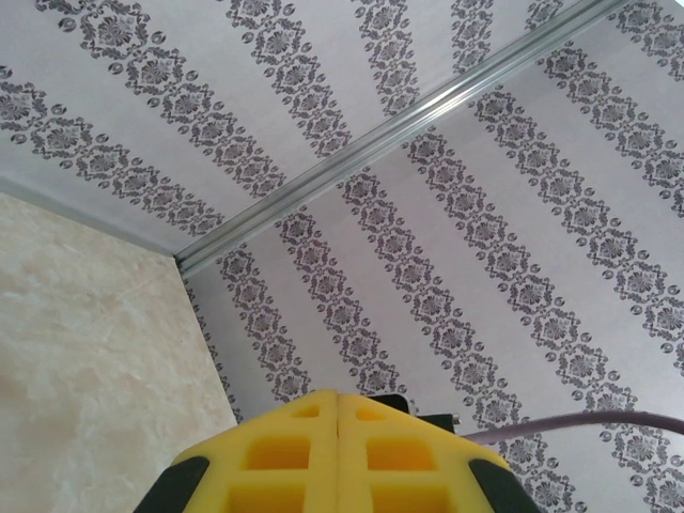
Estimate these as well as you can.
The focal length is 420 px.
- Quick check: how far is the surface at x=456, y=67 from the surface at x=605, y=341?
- roughly 48.6 centimeters
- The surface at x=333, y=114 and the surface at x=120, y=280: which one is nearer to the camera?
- the surface at x=120, y=280
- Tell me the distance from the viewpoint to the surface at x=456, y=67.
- roughly 70.1 centimeters
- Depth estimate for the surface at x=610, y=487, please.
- roughly 54.9 centimeters
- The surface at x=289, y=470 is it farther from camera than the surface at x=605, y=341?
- no
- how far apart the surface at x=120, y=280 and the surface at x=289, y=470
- roughly 56.2 centimeters
